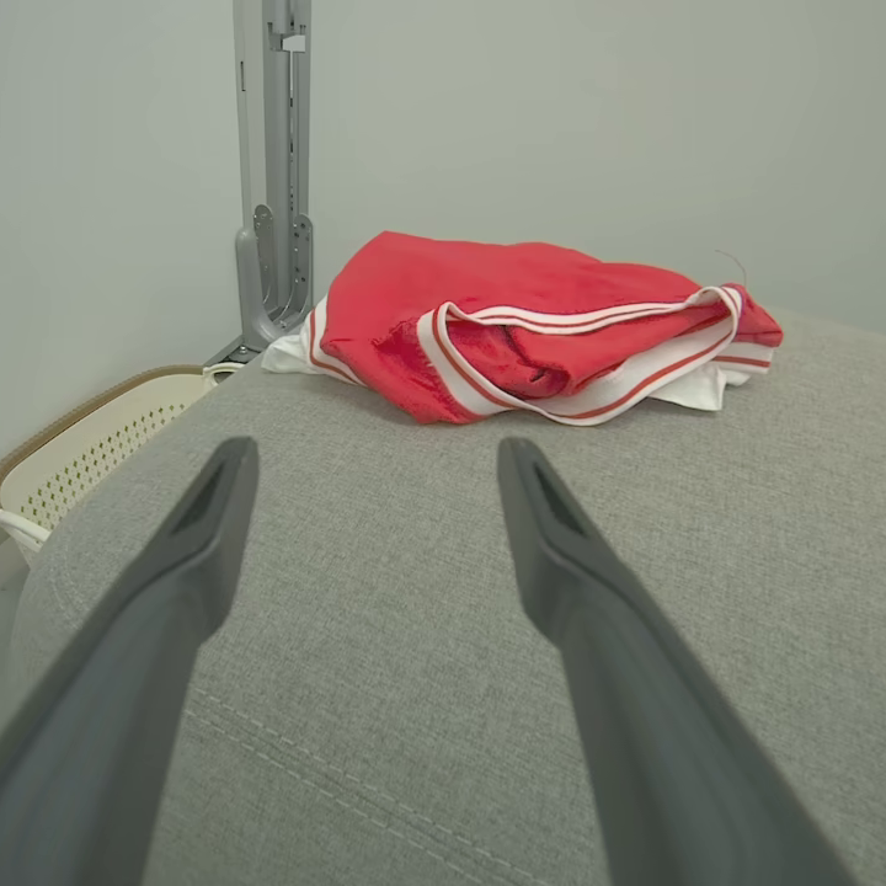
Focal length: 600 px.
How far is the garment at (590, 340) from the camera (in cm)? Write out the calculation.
Actual span ≈ 26.4 cm
Edge pixels: (305, 320), (771, 354)
Span in the image = √((771 - 305)² + (354 - 320)²) = 467 px
Depth = focal length · actual span / span in the image = 600 · 26.4 / 467 = 33.9 cm
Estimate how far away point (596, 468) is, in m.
0.287
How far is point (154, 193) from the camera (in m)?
0.700
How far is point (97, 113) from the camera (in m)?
0.587
